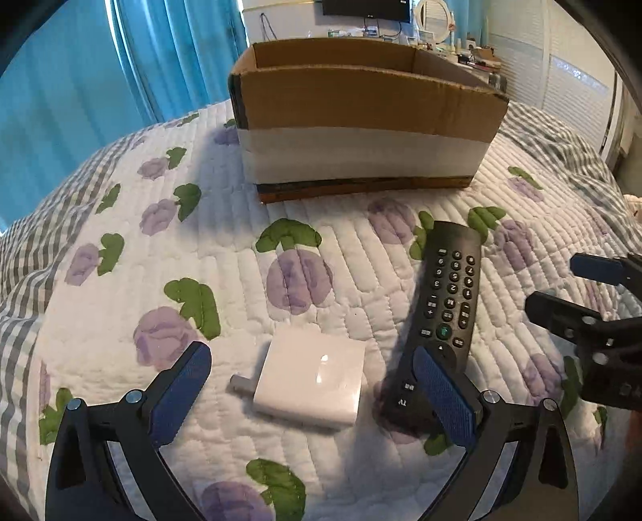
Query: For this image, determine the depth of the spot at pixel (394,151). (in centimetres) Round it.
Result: 16 cm from the camera.
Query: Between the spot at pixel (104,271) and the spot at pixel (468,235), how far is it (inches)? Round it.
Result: Estimated: 11 in.
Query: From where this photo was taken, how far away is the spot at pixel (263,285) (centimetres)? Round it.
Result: About 16 cm.
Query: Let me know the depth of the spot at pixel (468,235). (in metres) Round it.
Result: 0.16 m.
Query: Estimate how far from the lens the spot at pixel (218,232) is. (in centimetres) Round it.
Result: Depth: 18 cm.
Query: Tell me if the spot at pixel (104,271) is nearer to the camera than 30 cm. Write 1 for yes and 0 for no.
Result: 1
